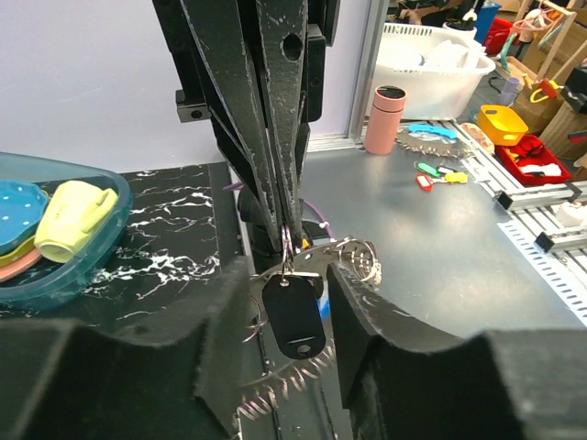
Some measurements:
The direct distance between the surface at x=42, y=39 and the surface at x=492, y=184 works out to 866mm.
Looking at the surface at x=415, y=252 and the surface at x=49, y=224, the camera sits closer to the surface at x=49, y=224.
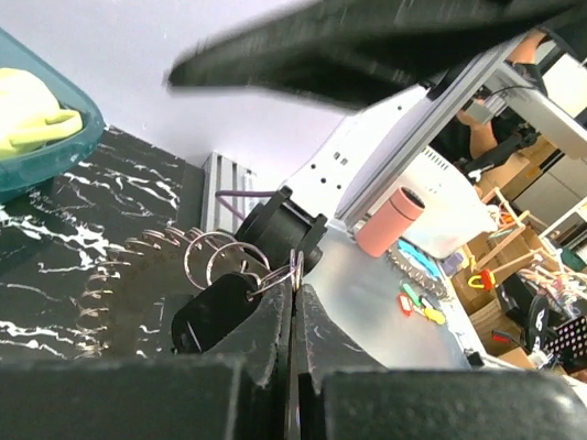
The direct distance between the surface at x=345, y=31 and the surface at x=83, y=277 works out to 399mm.
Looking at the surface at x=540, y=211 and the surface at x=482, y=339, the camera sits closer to the surface at x=482, y=339.
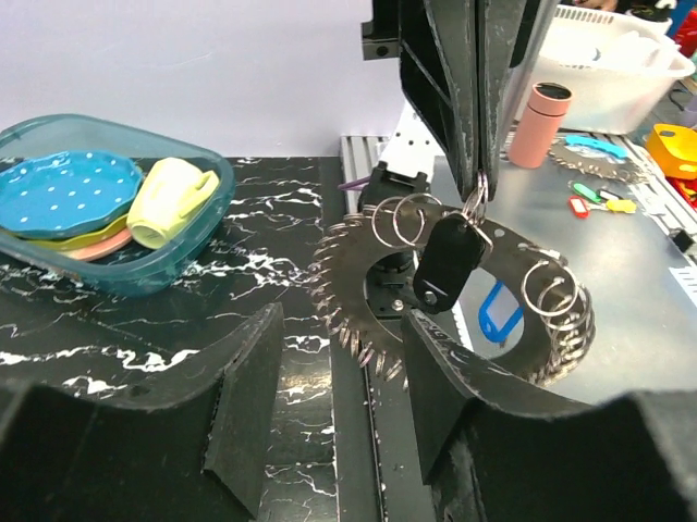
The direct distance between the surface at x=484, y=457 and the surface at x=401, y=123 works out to 448mm.
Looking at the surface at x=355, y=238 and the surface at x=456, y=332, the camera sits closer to the surface at x=355, y=238.
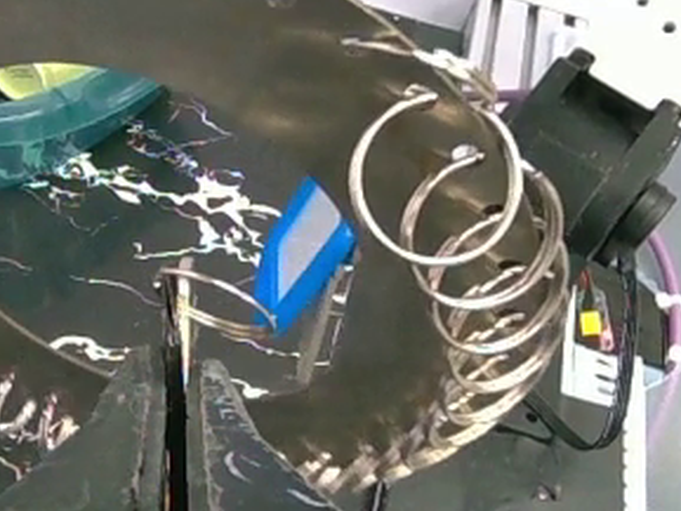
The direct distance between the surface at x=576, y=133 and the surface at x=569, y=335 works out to 150mm.
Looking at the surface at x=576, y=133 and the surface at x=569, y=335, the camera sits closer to the surface at x=576, y=133.
